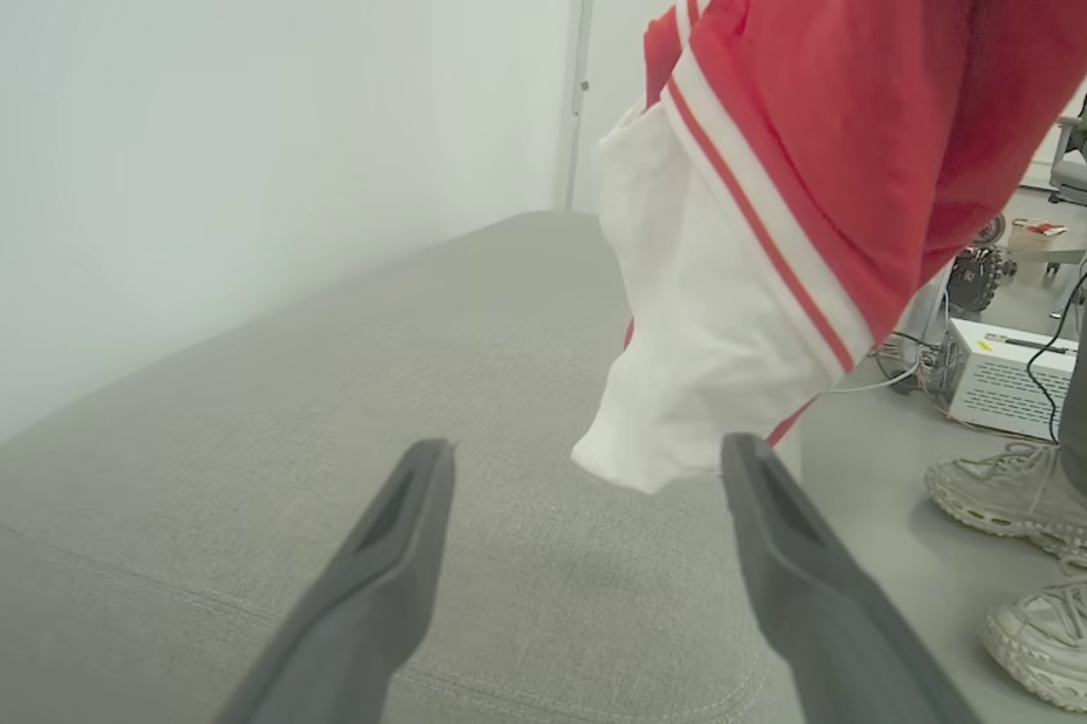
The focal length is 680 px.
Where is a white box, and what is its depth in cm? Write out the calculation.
Location: (992, 399)
Endpoints: (993, 428), (1015, 330)
Span in the image = √((1015 - 993)² + (428 - 330)²) = 100 px
Real span ≈ 20.4 cm
Depth = focal length · real span / span in the image = 680 · 20.4 / 100 = 138.7 cm
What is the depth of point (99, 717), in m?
0.365
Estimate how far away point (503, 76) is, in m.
1.261
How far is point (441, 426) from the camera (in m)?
0.459
